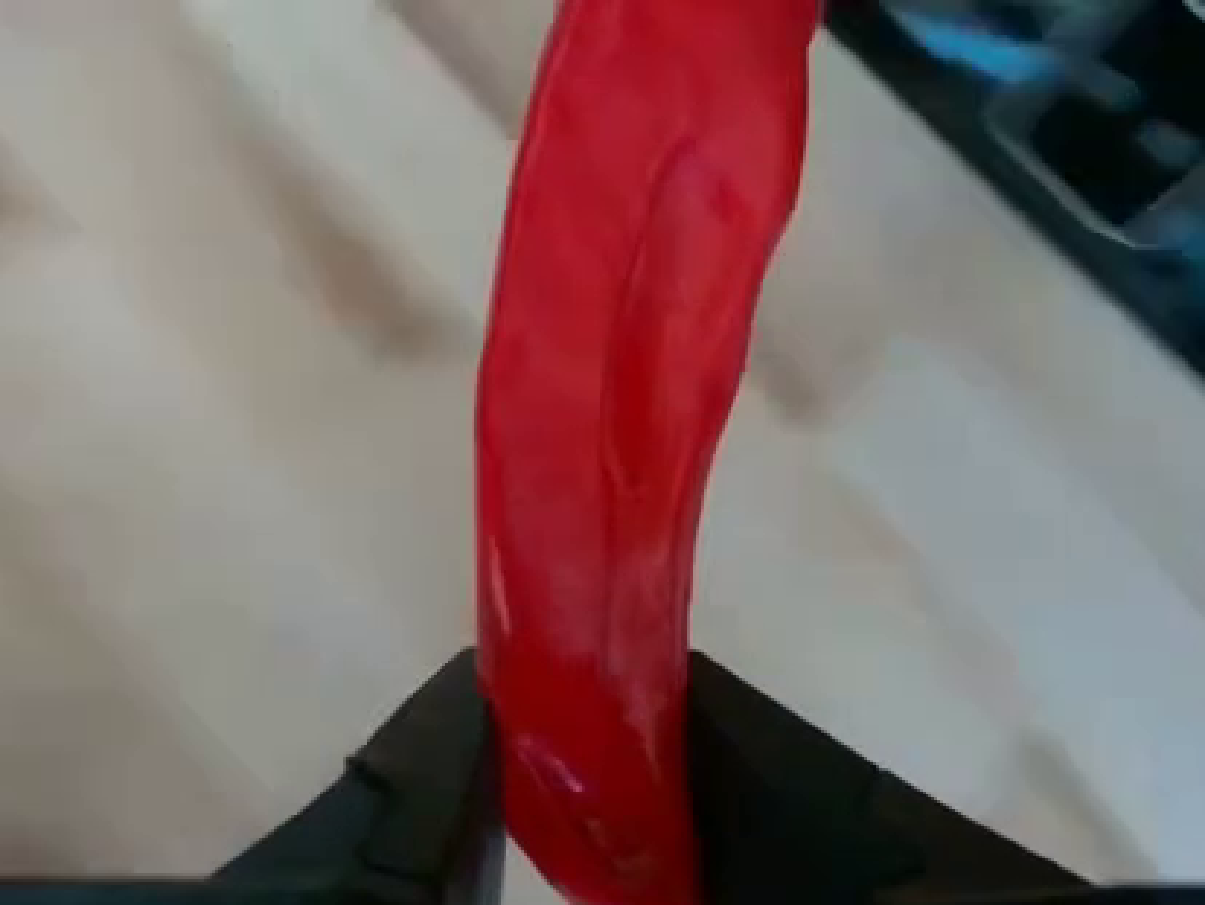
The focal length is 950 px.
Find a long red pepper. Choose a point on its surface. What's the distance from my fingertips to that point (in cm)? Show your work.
Where the fingertips would meet: at (600, 698), depth ≈ 11.0 cm
Long red pepper: at (665, 120), depth ≈ 7.9 cm
Forward = object depth - fingertip depth = 7.9 - 11.0 = -3.1 cm
Right of the fingertips ≈ 0.3 cm
Down from the fingertips ≈ -5.4 cm
Straight-line distance = sqrt(forward^2 + right^2 + down^2) = sqrt((-3.1)^2 + 0.3^2 + (-5.4)^2) = 6.2 cm
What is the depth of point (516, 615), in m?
0.084
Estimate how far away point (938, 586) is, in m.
0.181
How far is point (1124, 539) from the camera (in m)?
0.194
